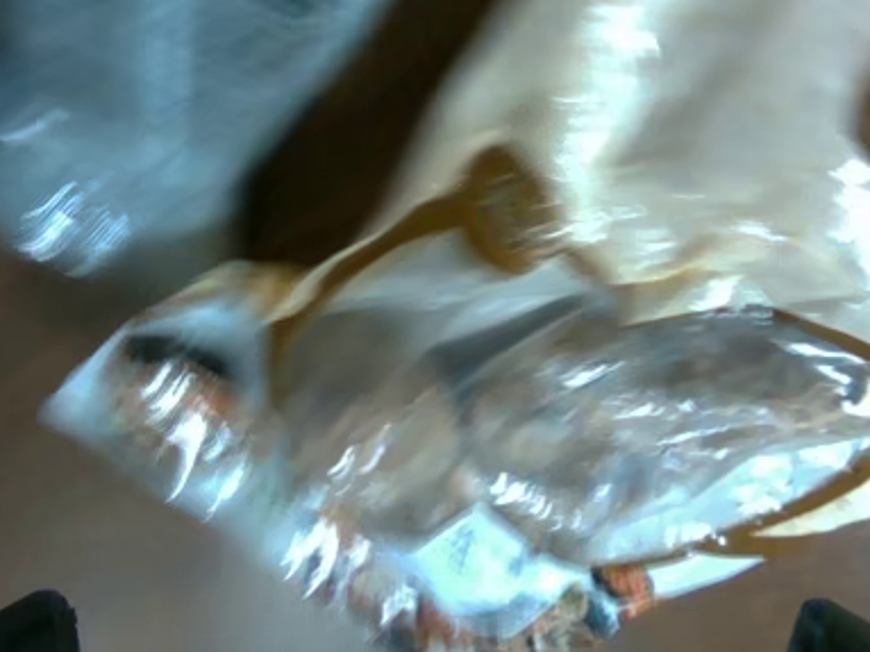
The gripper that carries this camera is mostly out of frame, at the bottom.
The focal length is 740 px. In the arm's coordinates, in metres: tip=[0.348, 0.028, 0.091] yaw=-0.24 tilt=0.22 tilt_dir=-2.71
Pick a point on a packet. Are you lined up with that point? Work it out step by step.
Packet: at (757, 262)
Where the gripper would land: (498, 317)
Error right in the picture ≈ 0.054 m
Error up in the picture ≈ 0.014 m
Picture right, in the arm's axes = (cos(yaw), sin(yaw)) = (cos(-0.24), sin(-0.24)) = (0.971, -0.238)
Picture up, in the arm's axes = (-sin(yaw), cos(yaw)) = (0.238, 0.971)
Move = error right · picture right + error up · picture up = 0.054 · (0.971, -0.238) + 0.014 · (0.238, 0.971) = (0.056, 0.001) m
Goal = tip + move = (0.348, 0.028) + (0.056, 0.001) = (0.404, 0.029) m
Length of the move = √(0.056² + 0.001²) = 0.056 m
Lined up (within 0.02 m)? 0.056 ≥ 0.02, so no
